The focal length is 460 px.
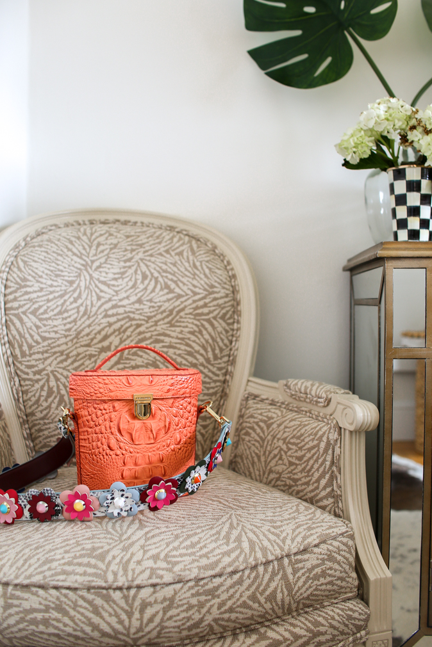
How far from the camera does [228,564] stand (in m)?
0.71

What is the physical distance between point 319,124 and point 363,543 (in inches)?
48.7

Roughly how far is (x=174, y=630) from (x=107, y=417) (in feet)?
1.23

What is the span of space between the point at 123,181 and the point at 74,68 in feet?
1.28

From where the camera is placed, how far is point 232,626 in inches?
28.0

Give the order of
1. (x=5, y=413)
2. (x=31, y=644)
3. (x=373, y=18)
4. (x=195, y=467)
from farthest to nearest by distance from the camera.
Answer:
(x=373, y=18)
(x=5, y=413)
(x=195, y=467)
(x=31, y=644)

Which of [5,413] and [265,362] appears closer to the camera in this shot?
[5,413]

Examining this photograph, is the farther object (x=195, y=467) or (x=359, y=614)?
(x=195, y=467)

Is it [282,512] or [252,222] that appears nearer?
[282,512]

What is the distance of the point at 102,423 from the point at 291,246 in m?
0.88

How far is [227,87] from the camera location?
1.48 meters

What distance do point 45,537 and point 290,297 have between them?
1005mm

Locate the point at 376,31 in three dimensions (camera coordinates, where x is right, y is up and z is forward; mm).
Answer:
(490, 893, 1368)

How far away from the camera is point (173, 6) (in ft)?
4.79

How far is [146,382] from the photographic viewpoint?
90cm

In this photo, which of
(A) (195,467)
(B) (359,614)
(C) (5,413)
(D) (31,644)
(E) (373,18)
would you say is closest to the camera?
(D) (31,644)

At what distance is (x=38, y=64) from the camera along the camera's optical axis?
57.8 inches

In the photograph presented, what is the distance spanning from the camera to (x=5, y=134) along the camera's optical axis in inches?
52.8

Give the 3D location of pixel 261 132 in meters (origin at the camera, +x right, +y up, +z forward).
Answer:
(0.15, 0.63, 1.48)

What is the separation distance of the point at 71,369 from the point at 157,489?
1.49 ft

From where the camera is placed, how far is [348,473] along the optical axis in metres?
0.87

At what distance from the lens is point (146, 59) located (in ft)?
4.82

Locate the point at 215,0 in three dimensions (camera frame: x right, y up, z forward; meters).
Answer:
(0.00, 1.04, 1.46)
